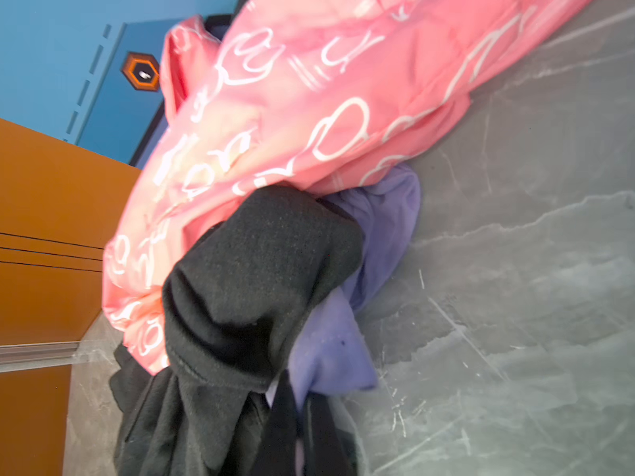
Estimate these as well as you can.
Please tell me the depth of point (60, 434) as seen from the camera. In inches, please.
About 24 in
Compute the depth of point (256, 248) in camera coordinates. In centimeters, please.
About 11 cm
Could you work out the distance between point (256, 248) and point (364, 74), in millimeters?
About 84 mm
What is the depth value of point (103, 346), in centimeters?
About 52 cm
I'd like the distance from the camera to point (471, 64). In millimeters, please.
About 112 mm
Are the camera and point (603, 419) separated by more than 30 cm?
No
